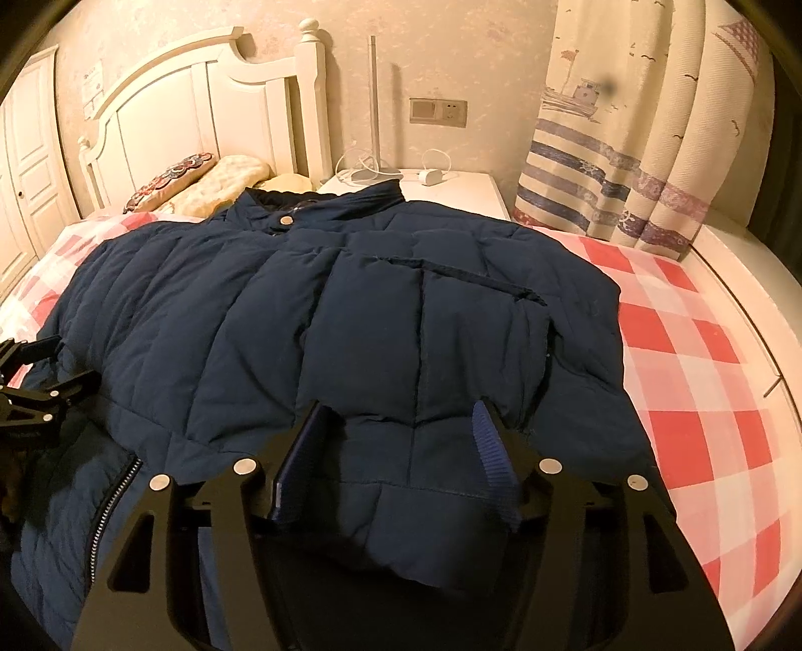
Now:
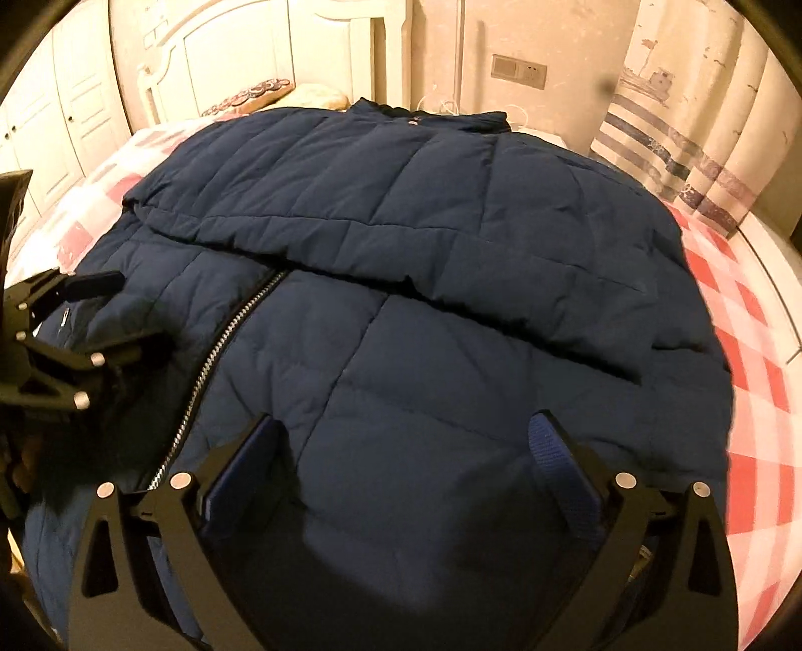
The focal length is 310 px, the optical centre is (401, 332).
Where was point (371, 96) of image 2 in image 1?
[292, 162]
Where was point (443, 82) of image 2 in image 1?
[362, 136]
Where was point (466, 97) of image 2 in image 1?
[386, 149]
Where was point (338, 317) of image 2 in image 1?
hidden
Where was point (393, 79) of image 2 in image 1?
[311, 140]
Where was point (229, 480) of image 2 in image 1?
on the gripper
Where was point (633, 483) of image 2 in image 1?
on the gripper
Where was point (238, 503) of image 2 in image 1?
on the gripper
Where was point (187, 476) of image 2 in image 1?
on the gripper
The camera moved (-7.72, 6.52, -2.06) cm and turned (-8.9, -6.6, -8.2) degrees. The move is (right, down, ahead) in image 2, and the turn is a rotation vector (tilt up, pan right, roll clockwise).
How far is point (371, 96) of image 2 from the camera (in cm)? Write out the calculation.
In image 1: (292, 162)
Lens distortion: too large to triangulate
Depth ≈ 88.1 cm
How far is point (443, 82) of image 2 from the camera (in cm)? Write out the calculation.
In image 1: (362, 136)
Lens distortion: too large to triangulate
Depth ≈ 80.1 cm
